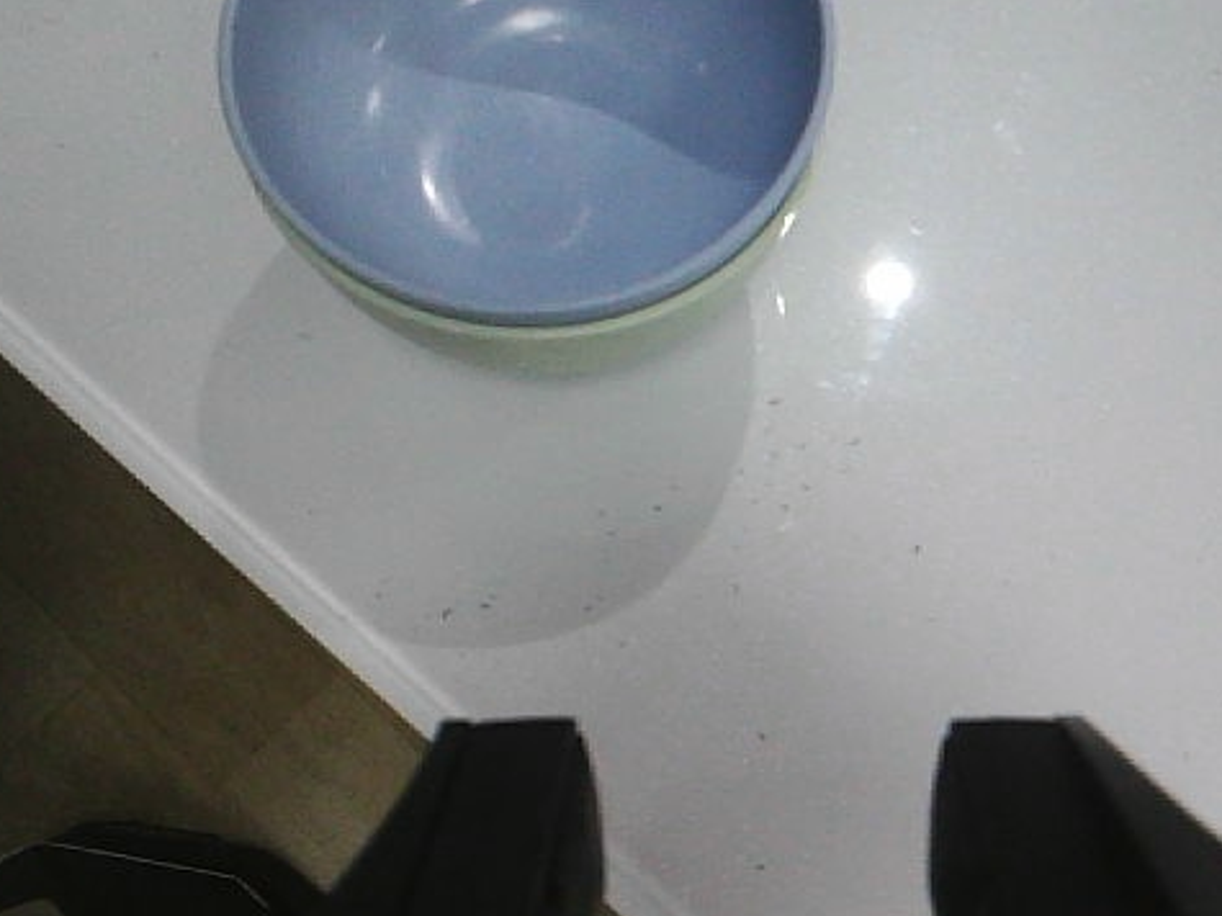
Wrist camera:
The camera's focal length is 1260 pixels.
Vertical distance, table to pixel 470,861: 201 mm
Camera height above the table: 294 mm
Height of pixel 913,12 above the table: 0 mm
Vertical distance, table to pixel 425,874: 202 mm
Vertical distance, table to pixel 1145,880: 207 mm
